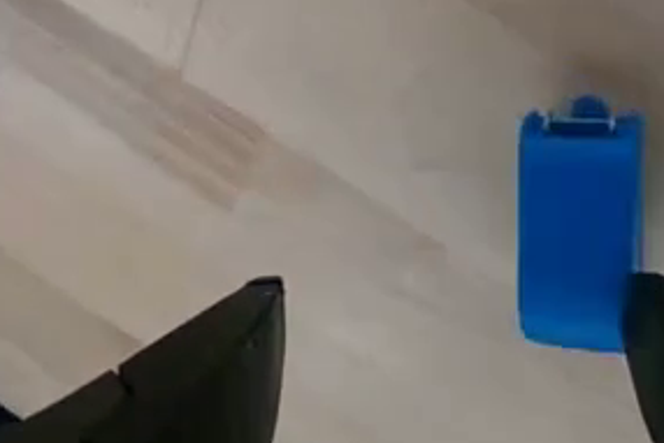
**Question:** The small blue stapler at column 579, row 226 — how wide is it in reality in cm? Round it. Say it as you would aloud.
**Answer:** two centimetres

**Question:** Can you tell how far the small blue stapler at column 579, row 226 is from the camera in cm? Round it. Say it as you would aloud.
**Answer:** eleven centimetres

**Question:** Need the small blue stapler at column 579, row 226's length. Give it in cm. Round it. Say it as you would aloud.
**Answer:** four centimetres

